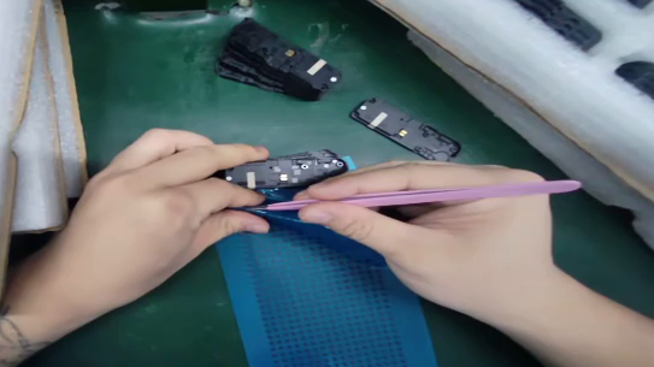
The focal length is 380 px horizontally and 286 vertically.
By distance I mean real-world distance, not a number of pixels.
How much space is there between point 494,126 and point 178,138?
0.195m

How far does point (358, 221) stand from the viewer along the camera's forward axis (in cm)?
19.4

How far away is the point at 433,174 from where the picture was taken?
0.633 ft

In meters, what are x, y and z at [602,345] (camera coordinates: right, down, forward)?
(0.116, 0.098, 0.216)

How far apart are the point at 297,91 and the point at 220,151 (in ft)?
0.256

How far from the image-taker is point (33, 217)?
14.1cm

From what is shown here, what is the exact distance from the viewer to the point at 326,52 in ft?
0.839

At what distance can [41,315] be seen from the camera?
0.138 m

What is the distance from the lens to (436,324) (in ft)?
0.850

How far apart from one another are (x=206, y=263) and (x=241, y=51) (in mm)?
166

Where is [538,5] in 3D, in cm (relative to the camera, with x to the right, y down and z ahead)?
(8.9, -10.7, 23.0)

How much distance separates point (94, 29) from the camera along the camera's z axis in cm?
20.8

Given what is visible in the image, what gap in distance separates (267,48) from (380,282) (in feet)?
0.638

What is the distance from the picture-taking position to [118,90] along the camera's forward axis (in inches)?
8.25

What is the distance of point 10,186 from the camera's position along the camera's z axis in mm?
134

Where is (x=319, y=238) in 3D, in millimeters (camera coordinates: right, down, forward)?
(-5, 45, 245)
